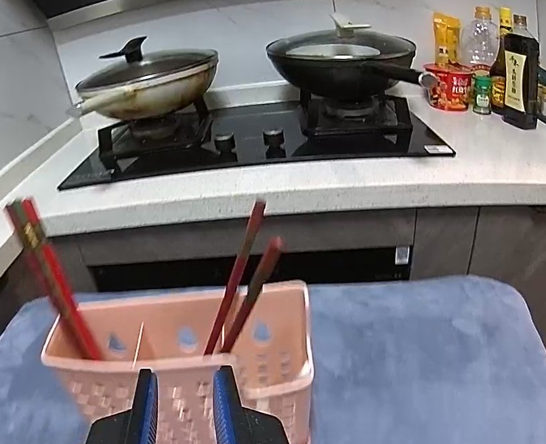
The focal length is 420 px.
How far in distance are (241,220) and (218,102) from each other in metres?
0.571

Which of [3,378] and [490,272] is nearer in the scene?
[3,378]

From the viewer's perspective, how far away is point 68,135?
3.526ft

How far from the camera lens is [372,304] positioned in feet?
1.572

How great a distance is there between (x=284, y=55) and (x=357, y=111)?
0.628 feet

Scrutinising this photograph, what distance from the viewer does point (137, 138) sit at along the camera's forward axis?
89.4cm

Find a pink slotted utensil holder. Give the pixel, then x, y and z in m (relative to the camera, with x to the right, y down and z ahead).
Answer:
(181, 367), at (-0.054, 0.088, 0.240)

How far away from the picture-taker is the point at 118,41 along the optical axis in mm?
1058

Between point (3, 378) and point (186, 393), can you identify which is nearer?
point (186, 393)

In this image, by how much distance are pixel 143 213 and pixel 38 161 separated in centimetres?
46.4

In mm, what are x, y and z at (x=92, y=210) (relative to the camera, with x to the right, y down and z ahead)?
(-298, -24, 656)

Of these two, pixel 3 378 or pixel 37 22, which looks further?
pixel 37 22

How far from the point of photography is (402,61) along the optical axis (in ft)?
2.488

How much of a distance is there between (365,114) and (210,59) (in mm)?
342

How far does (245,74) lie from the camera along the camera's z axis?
1121mm

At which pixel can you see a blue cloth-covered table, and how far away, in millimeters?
[418,367], 395 millimeters

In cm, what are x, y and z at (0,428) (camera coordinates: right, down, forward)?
(-28.6, 21.8, 33.9)

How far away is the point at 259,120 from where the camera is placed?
964 millimetres

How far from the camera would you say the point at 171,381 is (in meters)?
0.249
